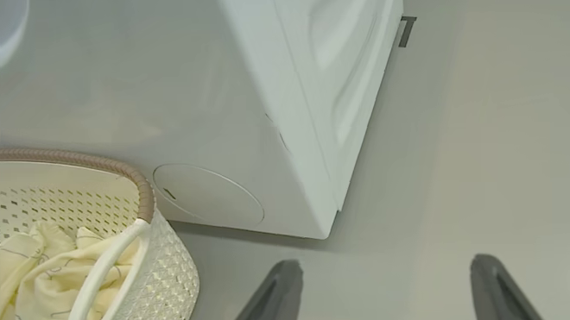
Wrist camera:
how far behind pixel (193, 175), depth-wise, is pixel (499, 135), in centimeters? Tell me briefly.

Roughly 7.6 cm farther from the camera.

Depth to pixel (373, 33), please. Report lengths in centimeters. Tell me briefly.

53.1 cm from the camera.

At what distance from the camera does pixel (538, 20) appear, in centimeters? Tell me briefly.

Around 61.9 cm.

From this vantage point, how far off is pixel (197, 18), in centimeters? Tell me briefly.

27.1 cm, roughly.

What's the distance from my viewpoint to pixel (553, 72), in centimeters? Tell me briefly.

54.4 cm or so.

